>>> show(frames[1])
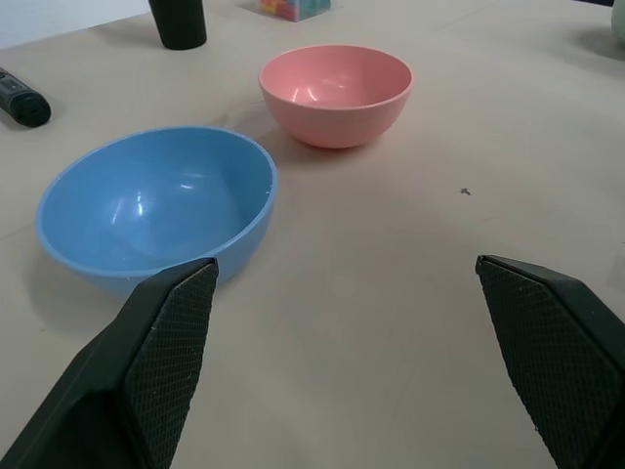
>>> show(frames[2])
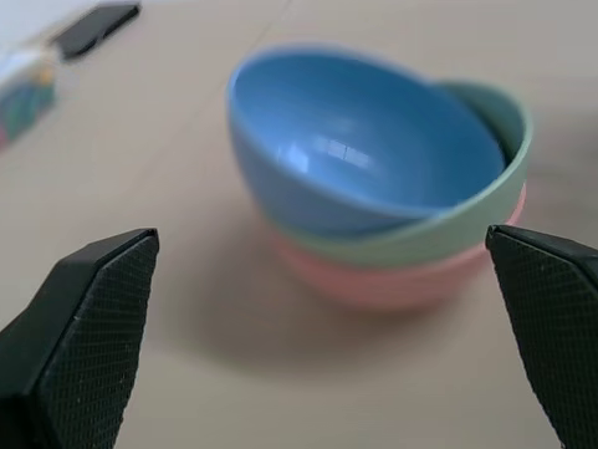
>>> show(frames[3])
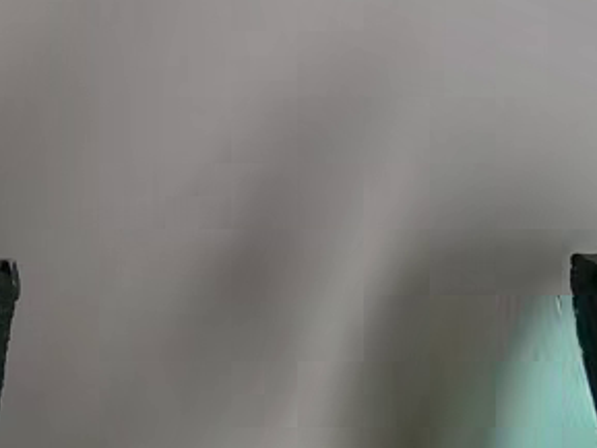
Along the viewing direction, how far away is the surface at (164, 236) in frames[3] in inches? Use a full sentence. In camera coordinates, the surface at (164, 236) in frames[3] has a depth of 7.6 inches.
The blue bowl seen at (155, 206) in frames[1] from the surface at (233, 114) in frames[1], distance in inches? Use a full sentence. Between the blue bowl seen at (155, 206) in frames[1] and the surface at (233, 114) in frames[1], the distance is 6.3 inches.
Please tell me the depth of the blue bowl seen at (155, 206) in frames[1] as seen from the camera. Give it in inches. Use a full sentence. The blue bowl seen at (155, 206) in frames[1] appears at a camera distance of 11.0 inches.
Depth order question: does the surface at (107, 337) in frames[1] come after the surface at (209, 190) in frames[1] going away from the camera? No.
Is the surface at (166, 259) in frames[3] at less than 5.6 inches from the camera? No.
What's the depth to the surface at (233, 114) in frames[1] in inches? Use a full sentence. Judging by eye, the surface at (233, 114) in frames[1] is 15.6 inches from the camera.
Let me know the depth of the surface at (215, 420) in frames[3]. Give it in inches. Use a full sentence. The depth of the surface at (215, 420) in frames[3] is 7.2 inches.
